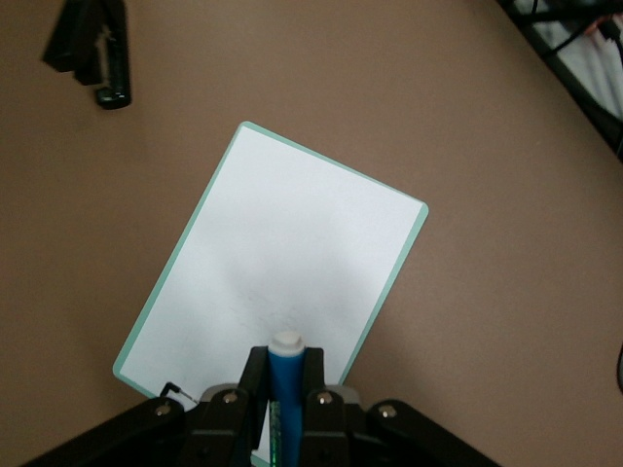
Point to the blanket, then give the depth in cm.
I can't spot any blanket.
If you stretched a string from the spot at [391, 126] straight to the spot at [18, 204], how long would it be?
~44.1 cm.
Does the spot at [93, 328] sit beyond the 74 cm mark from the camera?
No.
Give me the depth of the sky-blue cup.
I can't see the sky-blue cup here.
